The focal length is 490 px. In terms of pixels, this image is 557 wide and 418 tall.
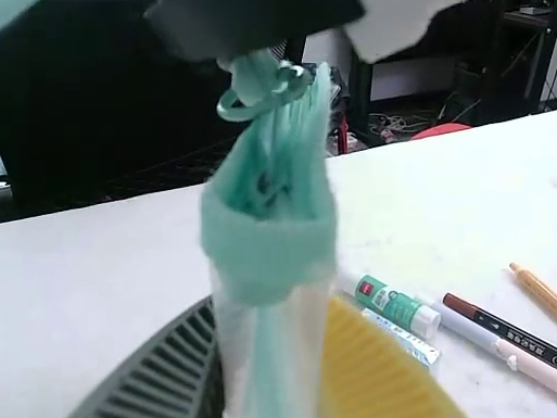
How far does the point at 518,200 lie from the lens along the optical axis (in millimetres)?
517

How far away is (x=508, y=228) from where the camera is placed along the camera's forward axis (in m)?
0.48

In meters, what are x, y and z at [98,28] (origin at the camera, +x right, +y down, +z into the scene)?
(-0.208, -0.208, 0.568)

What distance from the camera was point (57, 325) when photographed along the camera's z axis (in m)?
0.38

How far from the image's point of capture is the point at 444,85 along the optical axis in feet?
8.51

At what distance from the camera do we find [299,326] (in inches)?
5.07

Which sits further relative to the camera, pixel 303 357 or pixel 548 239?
pixel 548 239

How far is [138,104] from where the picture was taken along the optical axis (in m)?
0.66

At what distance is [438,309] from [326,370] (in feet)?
0.88

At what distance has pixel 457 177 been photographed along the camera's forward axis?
56.5cm

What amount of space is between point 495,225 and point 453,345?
0.17 metres

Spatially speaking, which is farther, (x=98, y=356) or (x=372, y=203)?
(x=372, y=203)

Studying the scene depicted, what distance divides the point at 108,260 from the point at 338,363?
1.139ft

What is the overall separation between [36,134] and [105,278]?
1.041ft

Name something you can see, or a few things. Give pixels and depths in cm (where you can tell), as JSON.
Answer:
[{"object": "brown pen", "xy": [549, 352], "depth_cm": 33.2}, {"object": "white pen", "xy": [528, 366], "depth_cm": 32.8}, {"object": "small blue-and-white stick", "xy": [406, 338]}, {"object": "pouch", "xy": [267, 216]}]

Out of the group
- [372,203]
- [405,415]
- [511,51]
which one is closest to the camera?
[405,415]

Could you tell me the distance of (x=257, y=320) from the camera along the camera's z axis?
5.05 inches

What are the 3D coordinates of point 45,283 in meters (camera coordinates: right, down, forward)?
(-0.193, 0.062, 0.414)
